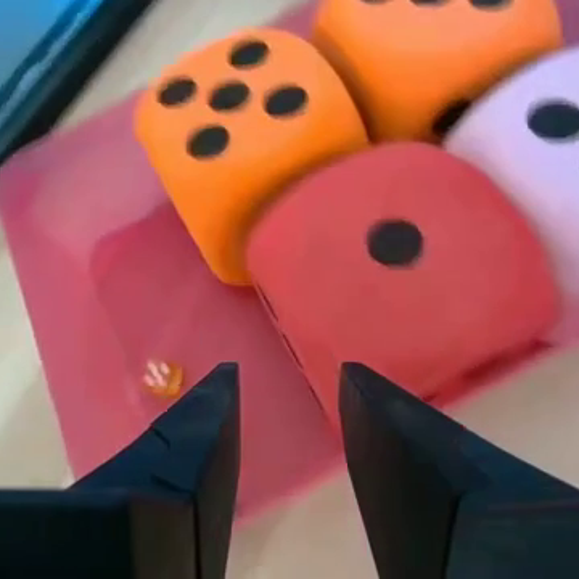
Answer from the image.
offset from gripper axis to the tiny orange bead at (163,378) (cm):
5 to the left, 7 down
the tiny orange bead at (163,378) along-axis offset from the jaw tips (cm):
12
